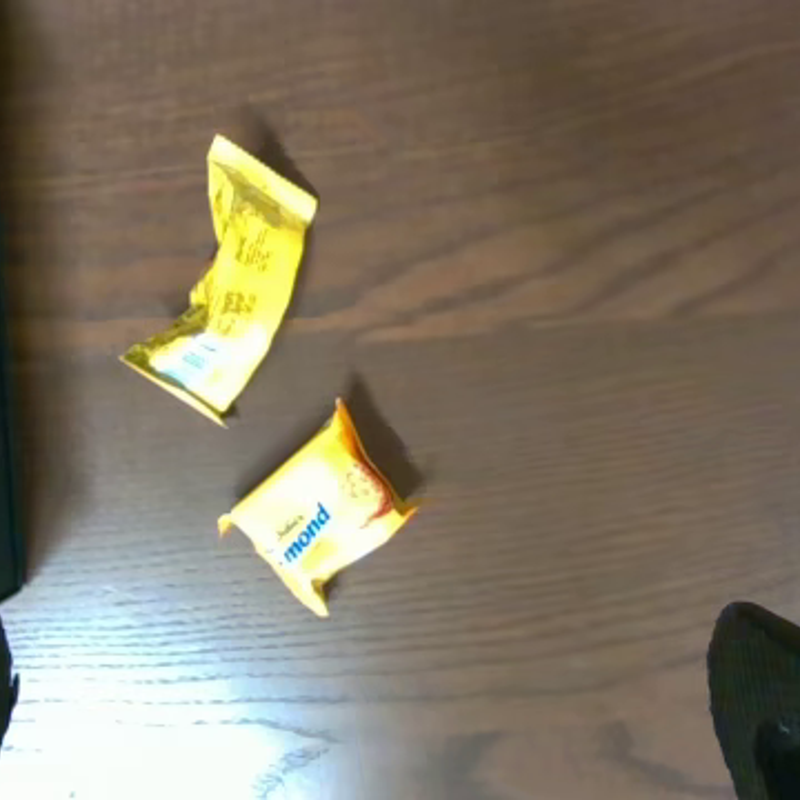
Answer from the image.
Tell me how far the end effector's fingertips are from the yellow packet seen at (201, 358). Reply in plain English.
Straight-line range from the fingertips to the yellow packet seen at (201, 358): 21.5 cm.

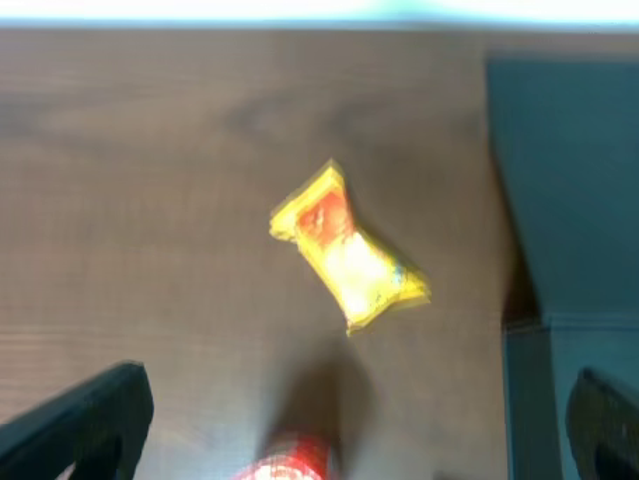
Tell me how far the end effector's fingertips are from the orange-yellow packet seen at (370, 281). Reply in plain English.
Straight-line range from the fingertips to the orange-yellow packet seen at (370, 281): 23.4 cm.

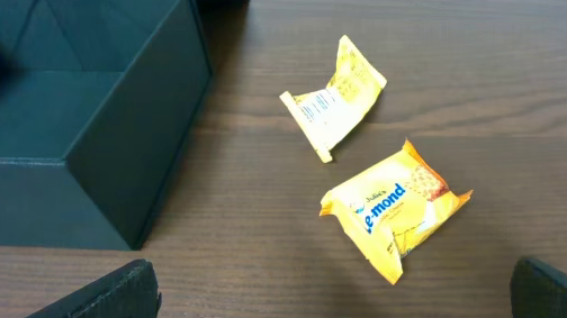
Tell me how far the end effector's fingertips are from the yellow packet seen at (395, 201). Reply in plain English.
Straight-line range from the fingertips to the yellow packet seen at (395, 201): 11.8 cm.

